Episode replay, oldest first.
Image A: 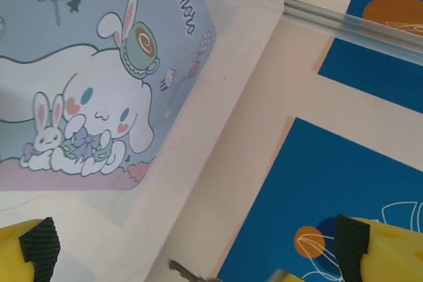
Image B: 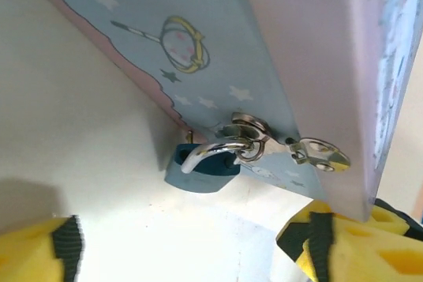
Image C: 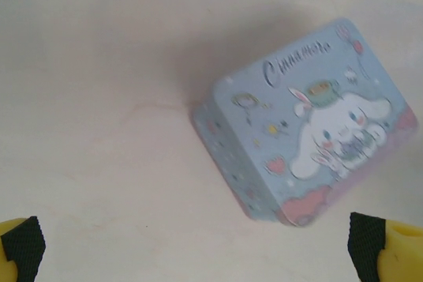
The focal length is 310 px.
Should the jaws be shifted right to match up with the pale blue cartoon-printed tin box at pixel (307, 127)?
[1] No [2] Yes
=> [2] Yes
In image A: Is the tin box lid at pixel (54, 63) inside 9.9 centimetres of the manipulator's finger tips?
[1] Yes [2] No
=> [1] Yes
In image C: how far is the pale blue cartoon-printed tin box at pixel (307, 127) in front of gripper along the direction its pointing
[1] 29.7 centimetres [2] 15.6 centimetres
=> [2] 15.6 centimetres
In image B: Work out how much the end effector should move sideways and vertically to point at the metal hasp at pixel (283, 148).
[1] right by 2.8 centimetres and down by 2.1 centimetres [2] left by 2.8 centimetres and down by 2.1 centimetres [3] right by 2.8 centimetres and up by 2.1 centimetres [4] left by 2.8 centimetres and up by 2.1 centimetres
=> [3] right by 2.8 centimetres and up by 2.1 centimetres
